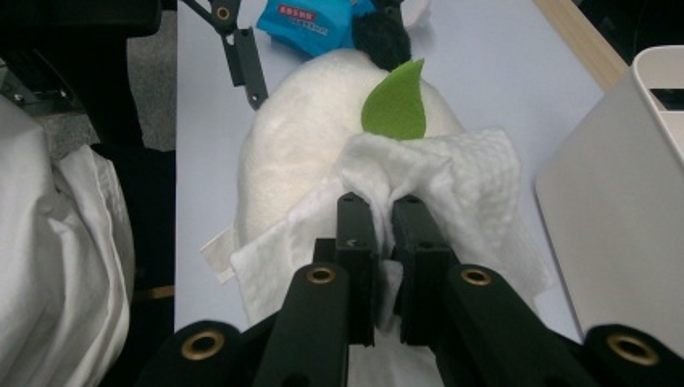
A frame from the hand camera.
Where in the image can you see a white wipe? (450, 186)
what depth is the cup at I don't see any cup in this image.
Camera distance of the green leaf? Maybe 13.4 cm.
